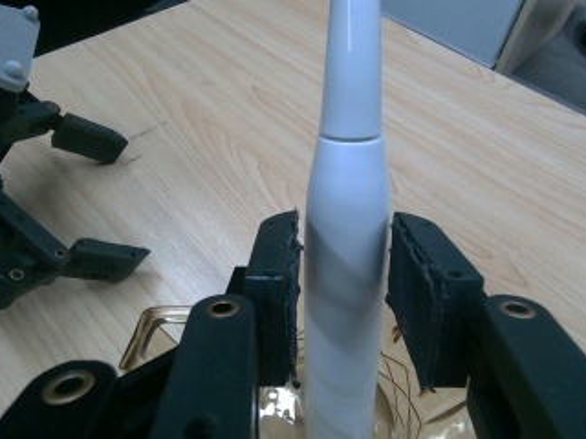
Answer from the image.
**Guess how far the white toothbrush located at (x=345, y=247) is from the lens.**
9 cm

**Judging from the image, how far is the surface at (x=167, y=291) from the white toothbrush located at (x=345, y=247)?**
16 cm

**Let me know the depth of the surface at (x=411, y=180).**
28 cm

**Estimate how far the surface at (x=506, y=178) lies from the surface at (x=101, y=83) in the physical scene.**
33 cm

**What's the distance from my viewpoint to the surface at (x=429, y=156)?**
29 cm

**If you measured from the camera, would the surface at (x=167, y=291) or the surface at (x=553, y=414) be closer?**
the surface at (x=553, y=414)

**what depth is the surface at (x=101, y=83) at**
34 cm

